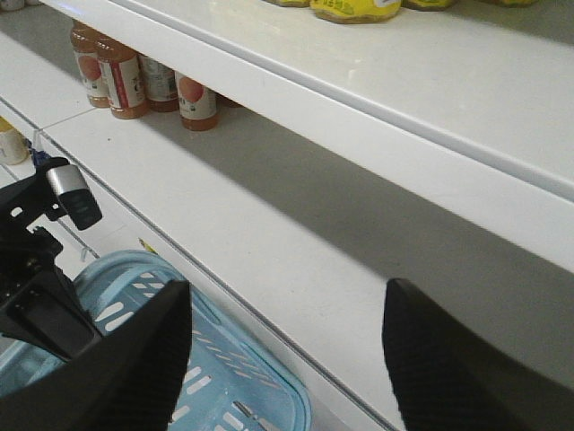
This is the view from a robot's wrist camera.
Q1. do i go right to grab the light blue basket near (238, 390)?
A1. Nope

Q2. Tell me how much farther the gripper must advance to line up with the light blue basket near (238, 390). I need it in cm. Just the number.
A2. 30.0

